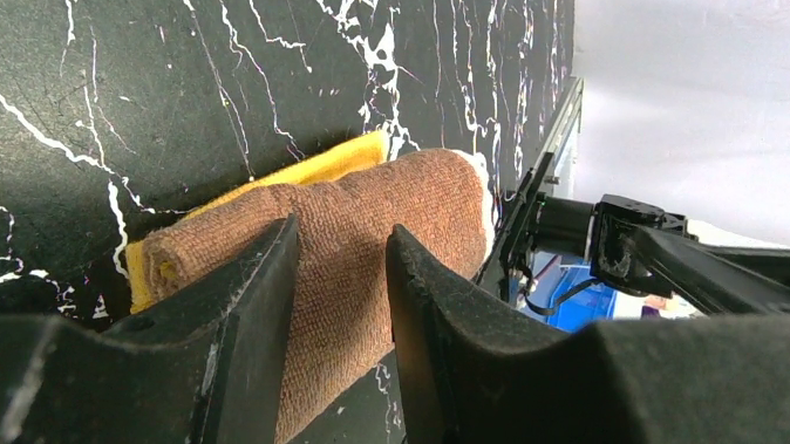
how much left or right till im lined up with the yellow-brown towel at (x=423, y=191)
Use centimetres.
2.9 right
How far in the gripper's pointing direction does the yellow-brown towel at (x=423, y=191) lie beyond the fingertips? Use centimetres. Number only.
2.4
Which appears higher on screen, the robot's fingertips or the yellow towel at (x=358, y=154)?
the yellow towel at (x=358, y=154)
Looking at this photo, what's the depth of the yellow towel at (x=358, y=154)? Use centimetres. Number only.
20.3
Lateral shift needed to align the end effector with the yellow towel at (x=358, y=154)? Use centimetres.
0.7 right
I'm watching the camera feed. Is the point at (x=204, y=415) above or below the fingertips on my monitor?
below
